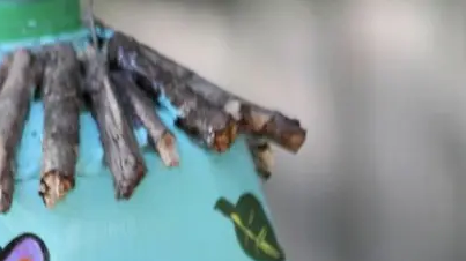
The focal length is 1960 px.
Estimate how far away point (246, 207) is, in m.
0.703
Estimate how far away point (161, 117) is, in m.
0.687
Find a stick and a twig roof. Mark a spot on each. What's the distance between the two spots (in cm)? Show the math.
Stick: pixel (237, 106), depth ≈ 68.5 cm
Twig roof: pixel (5, 105), depth ≈ 67.5 cm
Offset in the image plane ≈ 8.1 cm
Depth offset = 68.5 - 67.5 = 1.0 cm
Straight-line distance = sqrt(offset in the image plane^2 + depth offset^2) = sqrt(8.1^2 + 1.0^2) = 8.2 cm
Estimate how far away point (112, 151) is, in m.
0.663
